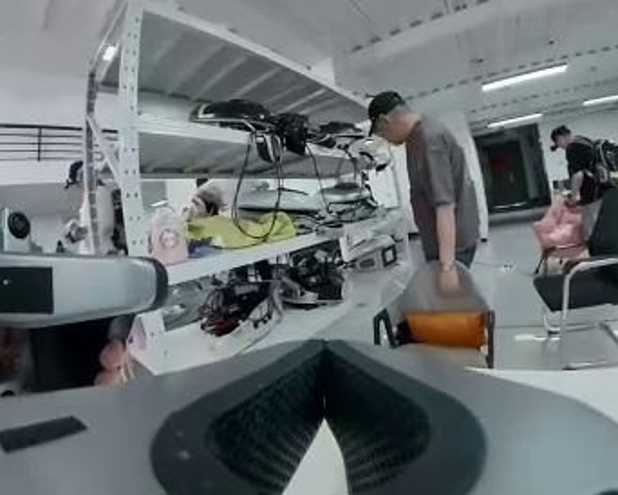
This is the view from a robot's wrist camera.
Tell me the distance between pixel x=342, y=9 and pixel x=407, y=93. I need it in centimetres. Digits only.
245.2
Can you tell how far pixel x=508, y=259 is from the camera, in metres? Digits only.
3.411
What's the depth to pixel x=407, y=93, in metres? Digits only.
3.872
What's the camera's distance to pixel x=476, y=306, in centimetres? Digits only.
105.1
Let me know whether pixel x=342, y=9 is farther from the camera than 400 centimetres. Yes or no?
no
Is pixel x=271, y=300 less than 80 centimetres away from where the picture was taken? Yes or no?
no
